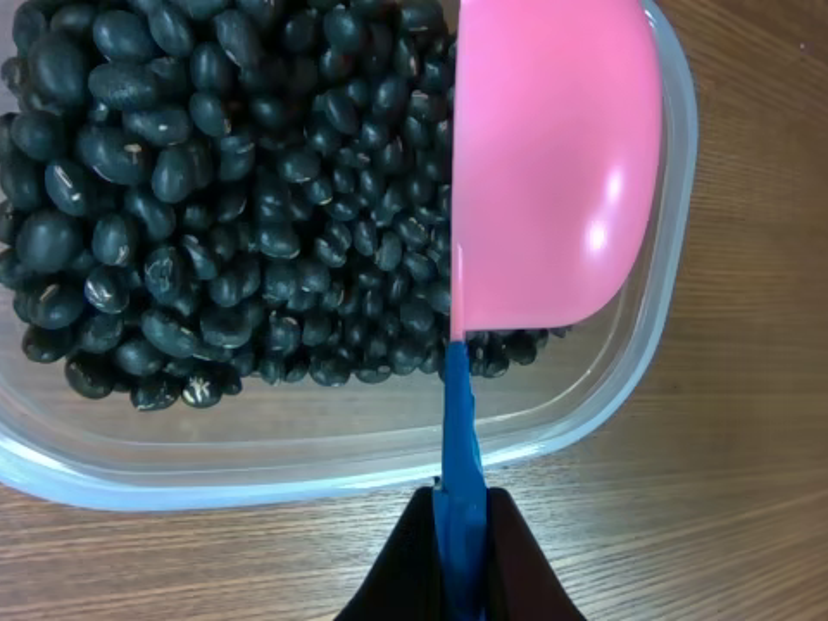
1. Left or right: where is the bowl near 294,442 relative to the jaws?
left
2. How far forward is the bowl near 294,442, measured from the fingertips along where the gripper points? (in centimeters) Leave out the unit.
8.2
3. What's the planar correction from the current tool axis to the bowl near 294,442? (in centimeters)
left 5.8 / down 4.9
